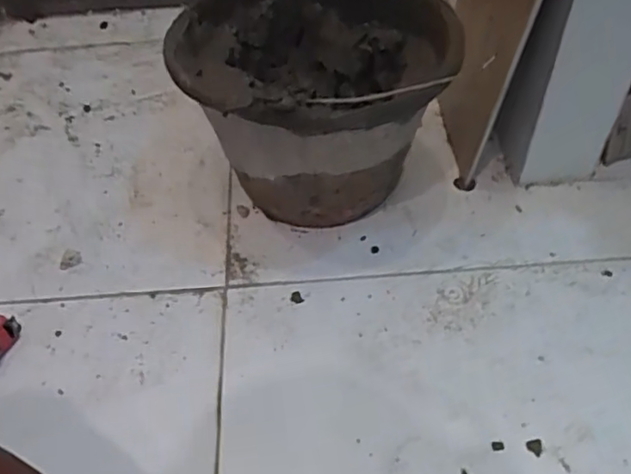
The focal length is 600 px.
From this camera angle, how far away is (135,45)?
989mm

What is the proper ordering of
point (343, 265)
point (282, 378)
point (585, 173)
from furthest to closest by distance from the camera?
point (585, 173)
point (343, 265)
point (282, 378)

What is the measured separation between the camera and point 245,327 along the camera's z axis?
0.619m

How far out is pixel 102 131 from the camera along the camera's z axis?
2.748 ft

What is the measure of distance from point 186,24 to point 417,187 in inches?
12.54

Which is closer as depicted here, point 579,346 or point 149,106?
point 579,346

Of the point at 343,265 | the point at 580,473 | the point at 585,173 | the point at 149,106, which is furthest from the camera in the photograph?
the point at 149,106

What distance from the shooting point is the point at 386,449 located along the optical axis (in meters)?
0.522

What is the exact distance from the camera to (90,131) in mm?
836

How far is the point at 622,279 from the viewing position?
0.637m

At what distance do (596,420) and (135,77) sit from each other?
755 mm

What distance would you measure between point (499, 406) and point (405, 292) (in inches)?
6.01

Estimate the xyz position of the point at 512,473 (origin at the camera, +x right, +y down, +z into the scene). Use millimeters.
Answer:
(169, 202, 506)

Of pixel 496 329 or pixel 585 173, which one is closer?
pixel 496 329

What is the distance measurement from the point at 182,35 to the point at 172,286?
0.849ft

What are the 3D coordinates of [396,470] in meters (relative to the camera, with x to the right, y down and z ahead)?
(0.070, 0.202, 0.511)

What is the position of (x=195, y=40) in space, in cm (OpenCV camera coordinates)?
(-12.8, -20.8, 65.8)

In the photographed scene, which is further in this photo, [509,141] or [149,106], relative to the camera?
[149,106]

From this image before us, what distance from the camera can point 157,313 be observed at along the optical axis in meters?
0.637

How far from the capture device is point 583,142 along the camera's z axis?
704 mm

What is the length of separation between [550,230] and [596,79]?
0.536 ft

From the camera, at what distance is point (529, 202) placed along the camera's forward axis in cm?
72.3

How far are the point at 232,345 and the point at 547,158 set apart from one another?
420mm
